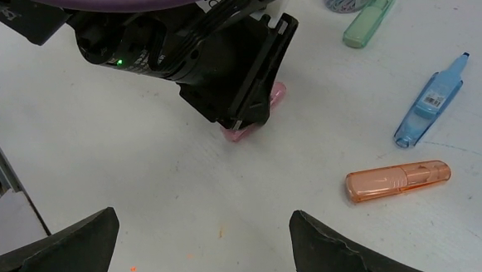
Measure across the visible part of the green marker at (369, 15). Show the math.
True span ≈ 2.5 cm
Endpoints: (361, 10), (380, 23)
Apparent span = √((380 − 361)² + (23 − 10)²) = 23 px
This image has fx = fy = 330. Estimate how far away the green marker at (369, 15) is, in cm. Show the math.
Depth = focal length × true span ÷ apparent span = 330 × 2.5 ÷ 23 = 35.9 cm
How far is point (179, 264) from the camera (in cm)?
31.7
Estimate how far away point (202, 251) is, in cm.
31.5
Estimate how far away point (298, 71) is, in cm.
36.4
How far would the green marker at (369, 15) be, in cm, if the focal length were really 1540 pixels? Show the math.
Depth = focal length × true span ÷ apparent span = 1540 × 2.5 ÷ 23 = 167.4 cm
